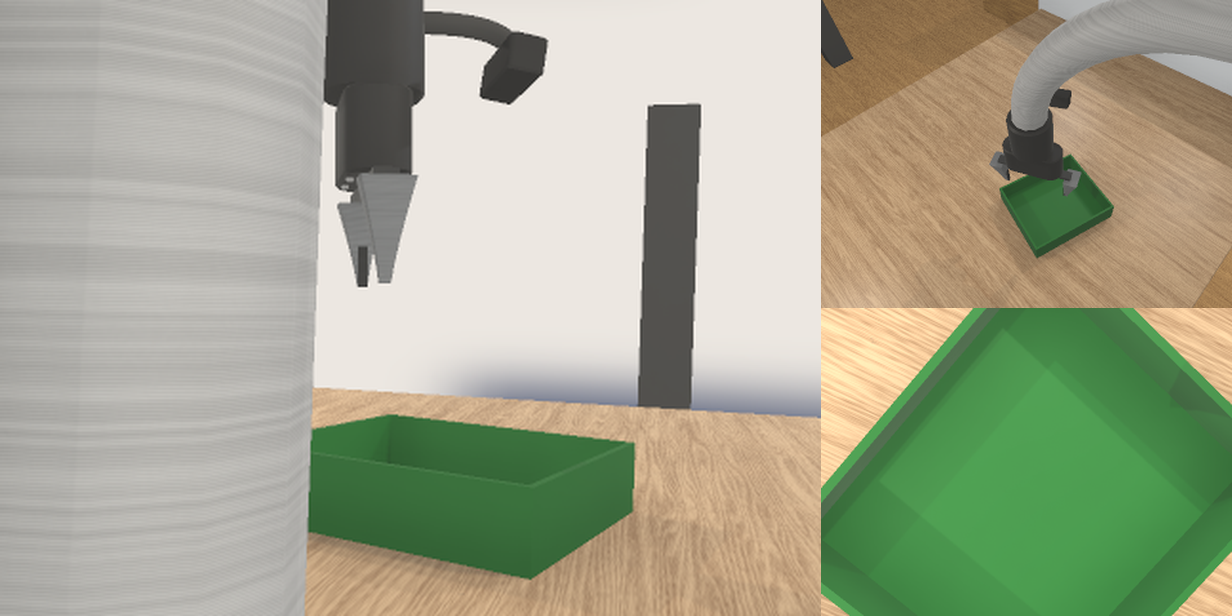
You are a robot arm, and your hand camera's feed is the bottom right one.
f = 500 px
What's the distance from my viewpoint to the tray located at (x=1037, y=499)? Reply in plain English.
Maybe 263 mm.
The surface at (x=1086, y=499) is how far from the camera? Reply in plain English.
Roughly 266 mm.
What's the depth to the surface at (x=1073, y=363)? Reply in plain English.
260 mm.
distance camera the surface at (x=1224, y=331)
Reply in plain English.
268 mm, roughly.
